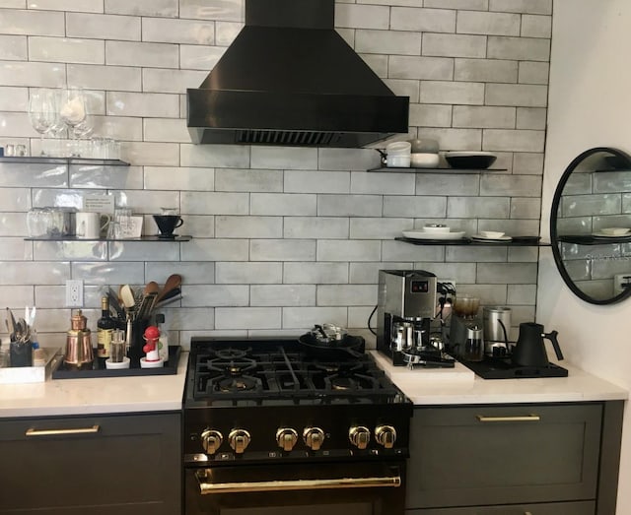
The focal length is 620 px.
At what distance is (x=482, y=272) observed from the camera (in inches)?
115

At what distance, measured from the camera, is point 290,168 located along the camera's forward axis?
273 cm

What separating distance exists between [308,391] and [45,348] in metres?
1.21

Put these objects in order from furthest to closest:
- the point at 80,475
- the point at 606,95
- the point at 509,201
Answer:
the point at 509,201 → the point at 606,95 → the point at 80,475

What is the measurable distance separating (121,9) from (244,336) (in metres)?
1.47

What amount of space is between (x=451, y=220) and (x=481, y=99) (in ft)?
1.84

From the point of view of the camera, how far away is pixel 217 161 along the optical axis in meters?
2.68

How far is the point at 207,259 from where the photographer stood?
8.91ft

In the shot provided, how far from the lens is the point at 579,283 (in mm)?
2609

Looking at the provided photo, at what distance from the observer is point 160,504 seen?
2080 millimetres

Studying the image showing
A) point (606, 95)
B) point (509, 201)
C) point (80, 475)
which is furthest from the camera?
point (509, 201)

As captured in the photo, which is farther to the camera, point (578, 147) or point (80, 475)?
point (578, 147)

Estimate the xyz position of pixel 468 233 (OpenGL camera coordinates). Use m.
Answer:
(0.71, 0.11, -2.88)

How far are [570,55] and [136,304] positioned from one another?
213 cm

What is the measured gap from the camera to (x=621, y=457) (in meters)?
2.32

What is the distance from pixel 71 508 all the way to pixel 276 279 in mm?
1205

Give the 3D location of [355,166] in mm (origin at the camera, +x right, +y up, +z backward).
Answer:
(178, 404, -2775)

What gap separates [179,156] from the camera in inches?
104

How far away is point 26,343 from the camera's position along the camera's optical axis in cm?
229

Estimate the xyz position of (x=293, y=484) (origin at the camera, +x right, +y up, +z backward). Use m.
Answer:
(-0.07, -0.74, -2.04)

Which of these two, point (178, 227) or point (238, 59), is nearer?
point (238, 59)

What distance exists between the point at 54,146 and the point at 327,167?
3.72ft

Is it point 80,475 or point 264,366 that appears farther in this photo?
point 264,366
